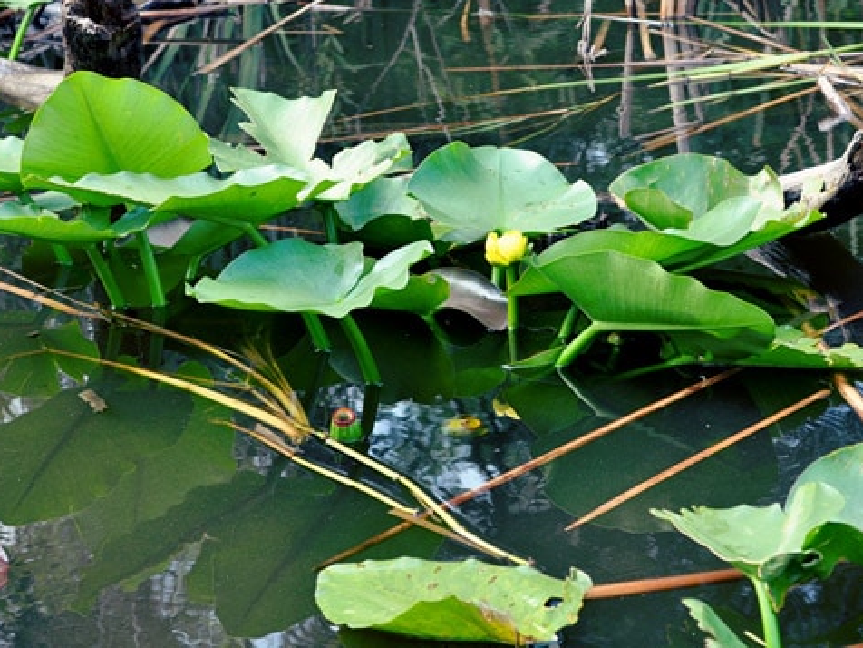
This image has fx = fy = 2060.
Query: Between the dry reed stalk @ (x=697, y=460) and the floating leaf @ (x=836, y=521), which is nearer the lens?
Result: the floating leaf
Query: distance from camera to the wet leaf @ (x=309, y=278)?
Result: 2.41 m
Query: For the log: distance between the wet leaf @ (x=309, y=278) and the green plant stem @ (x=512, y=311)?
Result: 0.30 m
